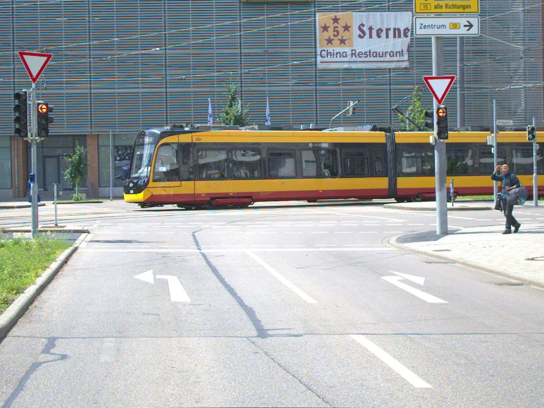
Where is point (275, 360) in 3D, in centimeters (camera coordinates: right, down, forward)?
(3, 132, 993)

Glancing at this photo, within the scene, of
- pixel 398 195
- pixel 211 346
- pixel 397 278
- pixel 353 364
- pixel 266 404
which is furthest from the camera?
pixel 398 195

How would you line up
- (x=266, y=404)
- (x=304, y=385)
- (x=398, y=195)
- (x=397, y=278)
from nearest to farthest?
(x=266, y=404) < (x=304, y=385) < (x=397, y=278) < (x=398, y=195)

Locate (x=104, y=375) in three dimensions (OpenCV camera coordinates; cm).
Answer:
(-131, 133, 909)

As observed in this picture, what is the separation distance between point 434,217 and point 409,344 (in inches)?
1095

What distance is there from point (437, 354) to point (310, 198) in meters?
41.2

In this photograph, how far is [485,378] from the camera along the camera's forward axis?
29.7 feet

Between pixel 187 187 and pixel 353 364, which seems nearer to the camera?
pixel 353 364

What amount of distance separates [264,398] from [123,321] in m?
4.63

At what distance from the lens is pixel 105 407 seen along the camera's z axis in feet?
25.6

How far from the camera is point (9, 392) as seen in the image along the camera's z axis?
330 inches

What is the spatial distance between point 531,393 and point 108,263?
1252 cm

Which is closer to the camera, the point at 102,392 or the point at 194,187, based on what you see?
the point at 102,392

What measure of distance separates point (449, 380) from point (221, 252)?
15.0 m

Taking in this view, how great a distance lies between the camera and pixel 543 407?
7963 mm

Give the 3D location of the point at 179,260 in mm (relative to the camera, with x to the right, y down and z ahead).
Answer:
(-1691, 1024, 21184)

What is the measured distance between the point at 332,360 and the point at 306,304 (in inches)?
171

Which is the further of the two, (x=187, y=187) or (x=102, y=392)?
(x=187, y=187)

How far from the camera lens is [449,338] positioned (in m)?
11.5

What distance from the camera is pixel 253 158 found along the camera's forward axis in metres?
52.4

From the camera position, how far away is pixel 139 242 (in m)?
26.2

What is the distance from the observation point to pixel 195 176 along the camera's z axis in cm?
4783

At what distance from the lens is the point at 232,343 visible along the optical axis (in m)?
11.0
